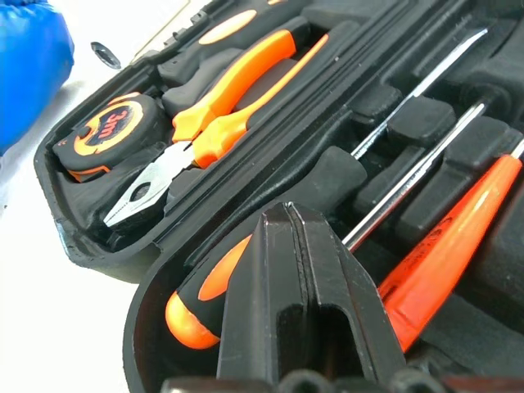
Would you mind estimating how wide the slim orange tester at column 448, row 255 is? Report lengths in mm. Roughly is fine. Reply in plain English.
I'd estimate 11mm.
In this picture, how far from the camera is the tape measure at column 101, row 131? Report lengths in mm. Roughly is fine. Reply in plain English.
Approximately 159mm.
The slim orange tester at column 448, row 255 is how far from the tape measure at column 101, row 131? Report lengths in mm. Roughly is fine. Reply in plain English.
approx 157mm
